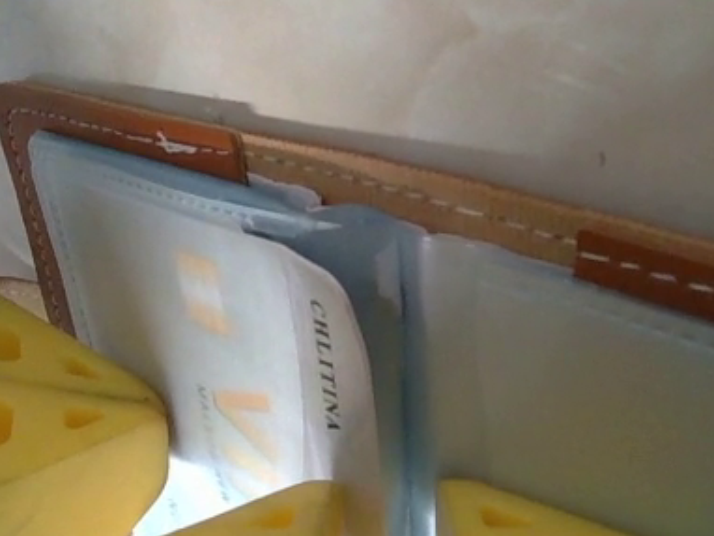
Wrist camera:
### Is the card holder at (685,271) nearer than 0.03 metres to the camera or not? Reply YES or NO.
NO

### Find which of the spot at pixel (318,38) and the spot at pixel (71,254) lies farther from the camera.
The spot at pixel (71,254)

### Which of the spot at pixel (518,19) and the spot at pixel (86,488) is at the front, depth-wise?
The spot at pixel (518,19)

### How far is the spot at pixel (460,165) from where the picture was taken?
0.075 metres

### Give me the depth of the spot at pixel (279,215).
0.086 metres

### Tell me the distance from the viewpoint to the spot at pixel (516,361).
0.078 metres

